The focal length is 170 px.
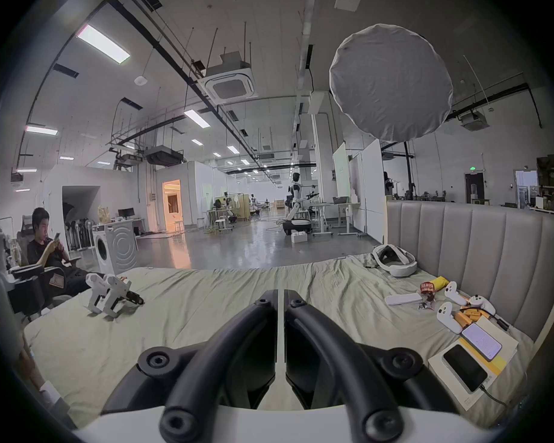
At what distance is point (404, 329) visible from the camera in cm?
35.1

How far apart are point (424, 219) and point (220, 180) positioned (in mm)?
7597

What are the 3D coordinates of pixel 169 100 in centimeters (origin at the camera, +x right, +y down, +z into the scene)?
(-320.4, -356.4, 358.1)

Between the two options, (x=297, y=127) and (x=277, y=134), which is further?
(x=277, y=134)

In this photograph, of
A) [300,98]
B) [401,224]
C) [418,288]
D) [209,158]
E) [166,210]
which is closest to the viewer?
[418,288]

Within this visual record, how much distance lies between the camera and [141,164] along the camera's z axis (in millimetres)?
5577

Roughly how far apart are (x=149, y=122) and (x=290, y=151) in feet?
19.213

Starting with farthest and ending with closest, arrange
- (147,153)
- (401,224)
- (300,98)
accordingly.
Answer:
(147,153) → (300,98) → (401,224)

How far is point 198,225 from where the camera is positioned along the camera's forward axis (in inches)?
253.80

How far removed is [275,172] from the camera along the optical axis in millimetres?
6895

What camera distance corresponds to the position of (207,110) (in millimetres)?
3847

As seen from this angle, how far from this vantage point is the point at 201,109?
3.791 m

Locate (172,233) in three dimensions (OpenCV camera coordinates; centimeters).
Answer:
(-400.3, 45.5, 582.8)

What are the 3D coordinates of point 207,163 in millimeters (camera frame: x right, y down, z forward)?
(-3239, -2719, 7331)

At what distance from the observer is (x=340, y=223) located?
464.4 cm

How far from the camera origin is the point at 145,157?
16.832ft

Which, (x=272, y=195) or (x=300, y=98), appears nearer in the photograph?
(x=300, y=98)

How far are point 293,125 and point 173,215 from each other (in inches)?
254.12

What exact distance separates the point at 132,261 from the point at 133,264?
1.55 inches

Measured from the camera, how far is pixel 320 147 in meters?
5.525

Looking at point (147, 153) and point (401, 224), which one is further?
point (147, 153)

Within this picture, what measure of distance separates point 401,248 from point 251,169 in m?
6.703

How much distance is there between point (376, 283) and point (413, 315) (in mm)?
264
